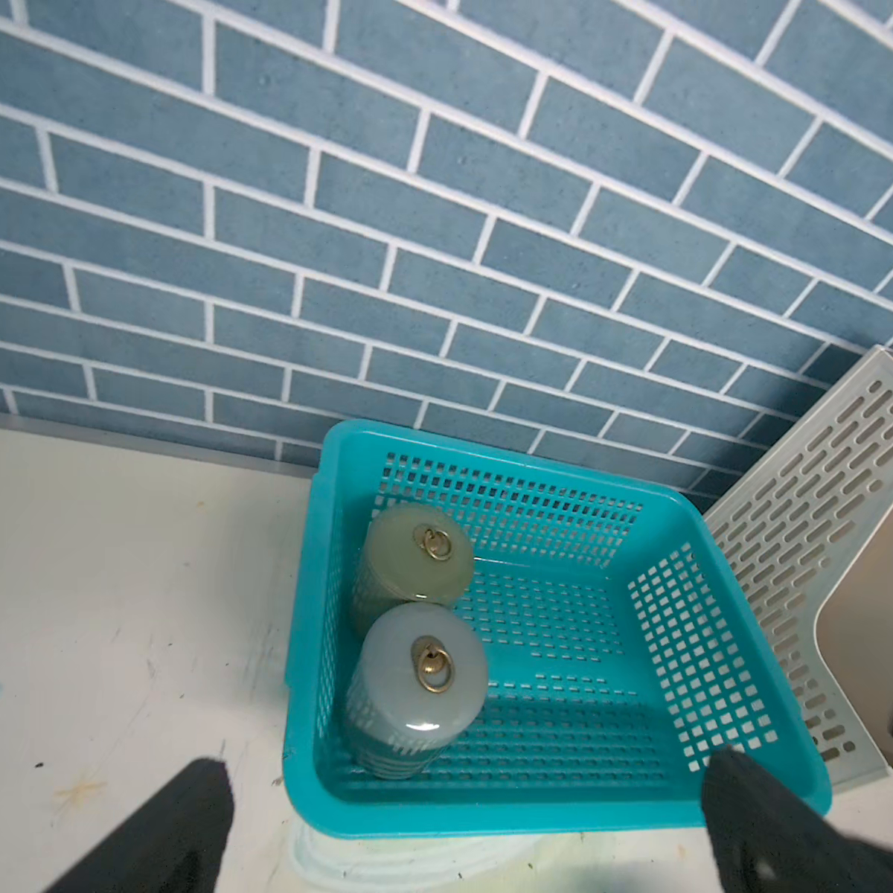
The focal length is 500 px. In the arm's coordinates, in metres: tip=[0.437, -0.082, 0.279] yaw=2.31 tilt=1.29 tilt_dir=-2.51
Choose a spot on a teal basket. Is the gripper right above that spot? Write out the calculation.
Teal basket: at (463, 811)
Going straight down, the gripper lands: below the picture
Gap right in the picture ≈ 0.061 m
Gap up in the picture ≈ 0.036 m
Picture right, in the arm's axes = (cos(yaw), sin(yaw)) = (cos(2.31), sin(2.31)) = (-0.674, 0.739)
Picture up, in the arm's axes = (-sin(yaw), cos(yaw)) = (-0.739, -0.674)
Move = gap right × picture right + gap up × picture up = 0.061 × (-0.674, 0.739) + 0.036 × (-0.739, -0.674) = (-0.068, 0.021) m
Goal = tip + move = (0.437, -0.082) + (-0.068, 0.021) = (0.369, -0.061) m
Distance to move = √((-0.068)² + 0.021²) = 0.071 m
Lined up (within 0.02 m)? 0.071 ≥ 0.02, so no
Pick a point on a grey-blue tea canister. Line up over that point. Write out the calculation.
Grey-blue tea canister: at (418, 684)
Going straight down, the gripper lands: below the picture
Gap right in the picture ≈ 0.037 m
Gap up in the picture ≈ 0.097 m
Picture right, in the arm's axes = (cos(yaw), sin(yaw)) = (cos(2.31), sin(2.31)) = (-0.674, 0.739)
Picture up, in the arm's axes = (-sin(yaw), cos(yaw)) = (-0.739, -0.674)
Move = gap right × picture right + gap up × picture up = 0.037 × (-0.674, 0.739) + 0.097 × (-0.739, -0.674) = (-0.097, -0.038) m
Goal = tip + move = (0.437, -0.082) + (-0.097, -0.038) = (0.340, -0.120) m
Distance to move = √((-0.097)² + (-0.038)²) = 0.104 m
Lined up already (within 0.02 m)? 0.104 ≥ 0.02, so no
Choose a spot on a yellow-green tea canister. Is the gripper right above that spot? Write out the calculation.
Yellow-green tea canister: at (418, 557)
Going straight down, the gripper lands: below the picture
Gap right in the picture ≈ 0.031 m
Gap up in the picture ≈ 0.179 m
Picture right, in the arm's axes = (cos(yaw), sin(yaw)) = (cos(2.31), sin(2.31)) = (-0.674, 0.739)
Picture up, in the arm's axes = (-sin(yaw), cos(yaw)) = (-0.739, -0.674)
Move = gap right × picture right + gap up × picture up = 0.031 × (-0.674, 0.739) + 0.179 × (-0.739, -0.674) = (-0.153, -0.098) m
Goal = tip + move = (0.437, -0.082) + (-0.153, -0.098) = (0.284, -0.180) m
Distance to move = √((-0.153)² + (-0.098)²) = 0.182 m
Lined up (within 0.02 m)? 0.182 ≥ 0.02, so no
